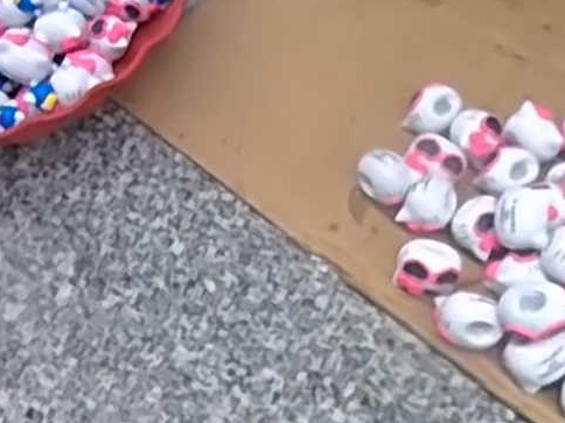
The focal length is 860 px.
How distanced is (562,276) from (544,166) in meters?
0.073

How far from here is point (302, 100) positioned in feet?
1.409

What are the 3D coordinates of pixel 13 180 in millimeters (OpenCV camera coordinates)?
(-129, -15, 399)

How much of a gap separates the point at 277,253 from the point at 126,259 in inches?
2.70

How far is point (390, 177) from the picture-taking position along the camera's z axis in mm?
392

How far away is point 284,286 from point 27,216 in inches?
4.85

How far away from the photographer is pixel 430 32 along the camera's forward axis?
0.459m

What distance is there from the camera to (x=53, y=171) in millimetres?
404

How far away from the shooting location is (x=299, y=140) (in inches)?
16.48

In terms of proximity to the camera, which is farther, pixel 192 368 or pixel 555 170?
pixel 555 170

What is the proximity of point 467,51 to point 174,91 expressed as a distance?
0.495 feet

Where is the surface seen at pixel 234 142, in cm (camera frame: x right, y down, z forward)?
(-2.4, -3.3, 41.7)

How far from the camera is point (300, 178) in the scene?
0.410 metres

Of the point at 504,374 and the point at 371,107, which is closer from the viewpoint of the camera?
the point at 504,374

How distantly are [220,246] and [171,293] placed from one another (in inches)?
1.25

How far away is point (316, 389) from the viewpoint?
0.370 meters

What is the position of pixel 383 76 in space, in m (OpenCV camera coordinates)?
(0.050, -0.068, 0.441)

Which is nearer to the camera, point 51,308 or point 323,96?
point 51,308

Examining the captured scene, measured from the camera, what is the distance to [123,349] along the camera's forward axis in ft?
1.205

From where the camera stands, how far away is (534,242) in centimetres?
37.1

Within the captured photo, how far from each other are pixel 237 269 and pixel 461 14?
18.9cm
